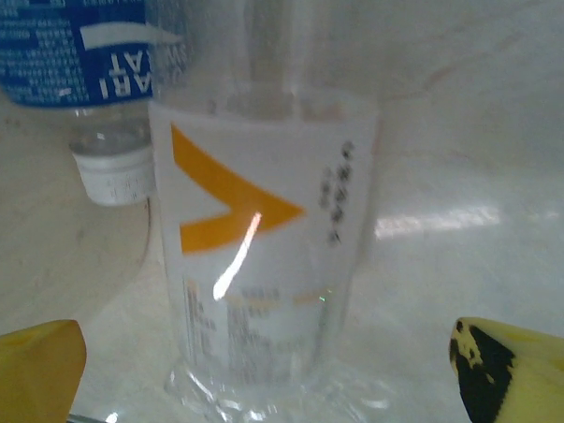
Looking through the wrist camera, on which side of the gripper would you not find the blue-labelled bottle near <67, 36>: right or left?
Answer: Right.
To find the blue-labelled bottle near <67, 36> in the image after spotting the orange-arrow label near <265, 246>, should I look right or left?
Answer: Left.
